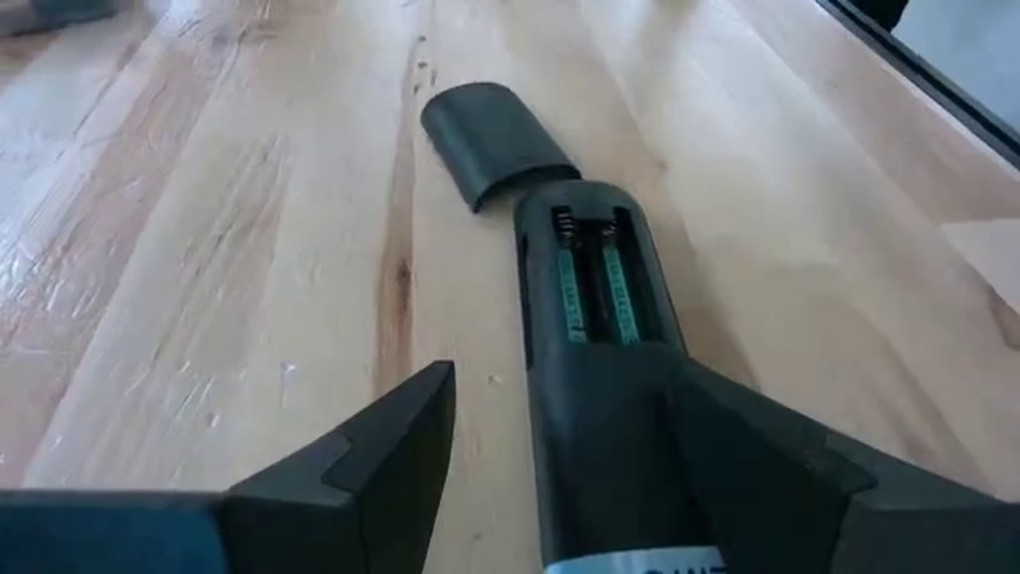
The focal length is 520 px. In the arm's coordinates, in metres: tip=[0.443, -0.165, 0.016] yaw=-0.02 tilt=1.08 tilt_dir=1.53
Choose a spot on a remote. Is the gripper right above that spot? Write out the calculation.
Remote: at (598, 367)
Spot straight below the gripper: (560, 387)
Offset right in the picture ≈ 0.009 m
Offset up in the picture ≈ 0.005 m
Picture right, in the arm's axes = (cos(yaw), sin(yaw)) = (cos(-0.02), sin(-0.02)) = (1.000, -0.020)
Picture up, in the arm's axes = (-sin(yaw), cos(yaw)) = (0.020, 1.000)
Move = offset right × picture right + offset up × picture up = 0.009 × (1.000, -0.020) + 0.005 × (0.020, 1.000) = (0.009, 0.005) m
New position = tip + move = (0.443, -0.165) + (0.009, 0.005) = (0.452, -0.160) m
Length of the move = √(0.009² + 0.005²) = 0.010 m
Lined up (within 0.02 m)? 0.010 < 0.02, so yes
